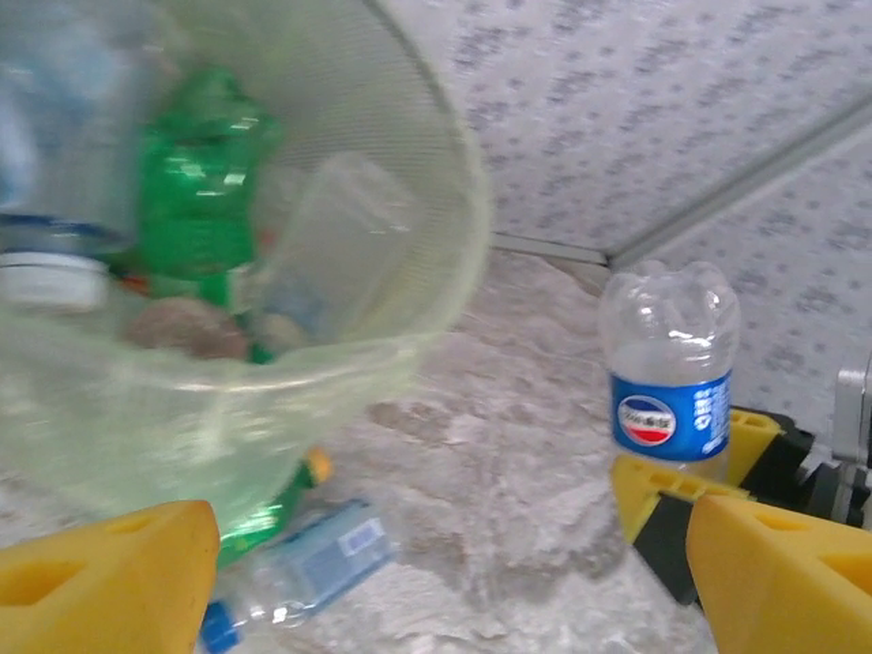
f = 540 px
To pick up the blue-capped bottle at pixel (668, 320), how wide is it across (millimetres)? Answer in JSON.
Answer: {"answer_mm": 55}
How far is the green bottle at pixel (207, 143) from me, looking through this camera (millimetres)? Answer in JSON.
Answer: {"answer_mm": 259}
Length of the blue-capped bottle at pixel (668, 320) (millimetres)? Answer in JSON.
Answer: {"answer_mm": 93}
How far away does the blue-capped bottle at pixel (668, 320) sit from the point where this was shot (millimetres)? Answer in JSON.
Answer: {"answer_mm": 247}
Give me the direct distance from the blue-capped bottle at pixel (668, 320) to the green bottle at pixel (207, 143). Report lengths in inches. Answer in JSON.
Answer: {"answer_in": 9.3}
